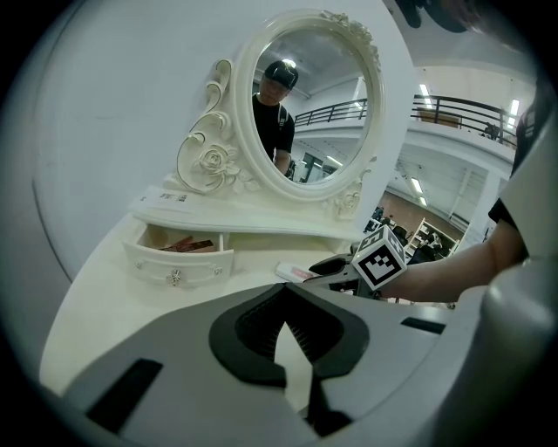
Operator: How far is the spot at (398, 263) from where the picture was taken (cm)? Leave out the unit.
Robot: 15.5
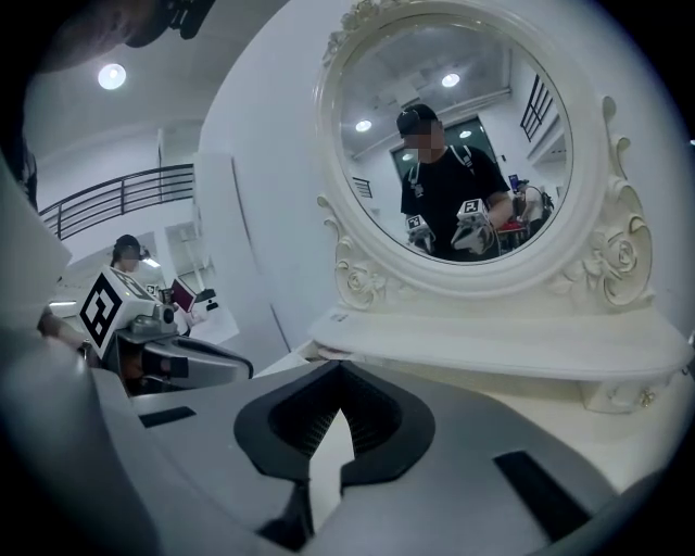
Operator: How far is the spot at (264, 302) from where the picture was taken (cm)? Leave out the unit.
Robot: 94.7
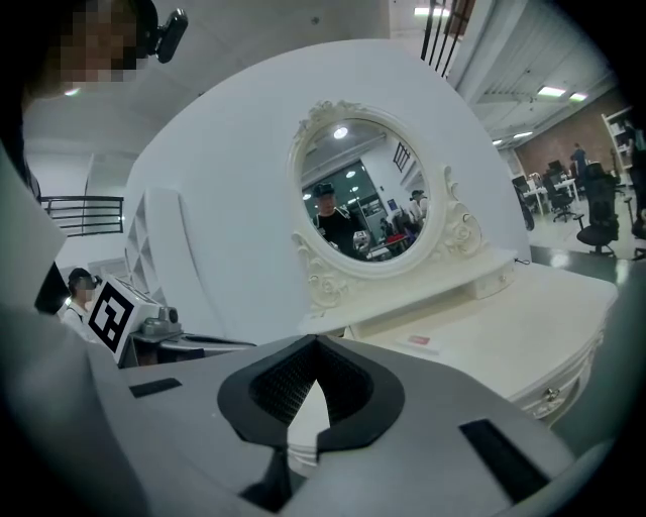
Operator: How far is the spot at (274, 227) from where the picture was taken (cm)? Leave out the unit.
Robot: 63.4
